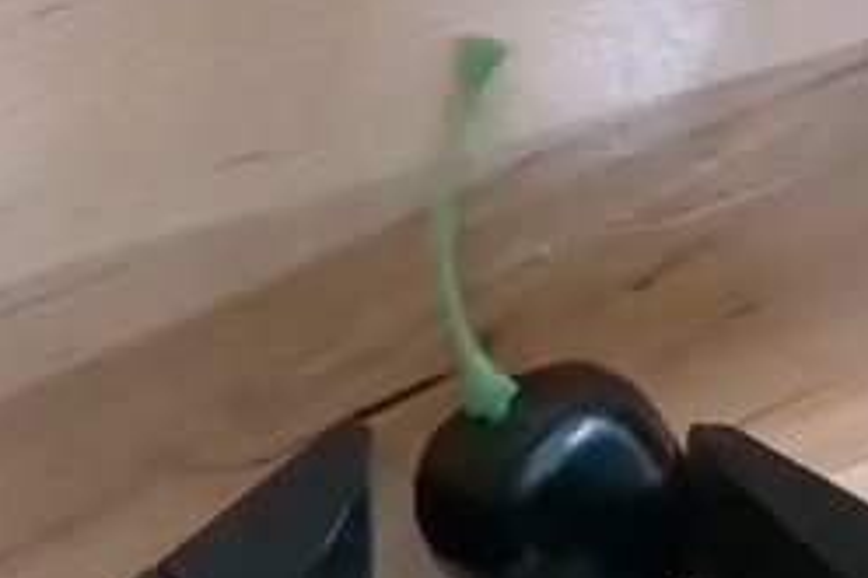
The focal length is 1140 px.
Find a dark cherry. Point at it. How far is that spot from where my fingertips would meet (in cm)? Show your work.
Where the fingertips would meet: pixel (549, 485), depth ≈ 11.0 cm
Dark cherry: pixel (551, 502), depth ≈ 10.2 cm
Forward = object depth - fingertip depth = 10.2 - 11.0 = -0.8 cm
Right of the fingertips ≈ -0.1 cm
Down from the fingertips ≈ 0.0 cm
Total distance = sqrt(forward^2 + right^2 + down^2) = sqrt((-0.8)^2 + (-0.1)^2 + 0.0^2) = 0.8 cm
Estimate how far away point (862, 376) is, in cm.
12.2
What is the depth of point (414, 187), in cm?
10.8
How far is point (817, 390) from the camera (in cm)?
12.1
